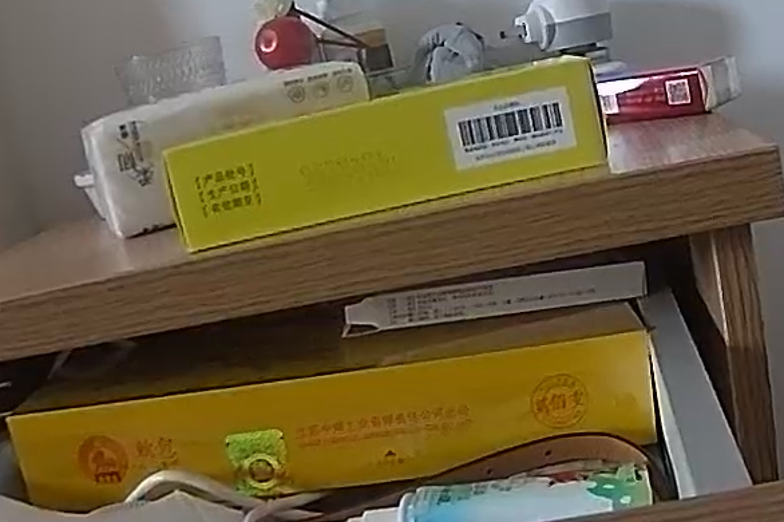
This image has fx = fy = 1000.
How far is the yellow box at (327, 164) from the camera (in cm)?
37.2
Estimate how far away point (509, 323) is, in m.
0.425
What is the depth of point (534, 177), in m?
0.361
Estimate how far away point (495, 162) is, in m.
0.360
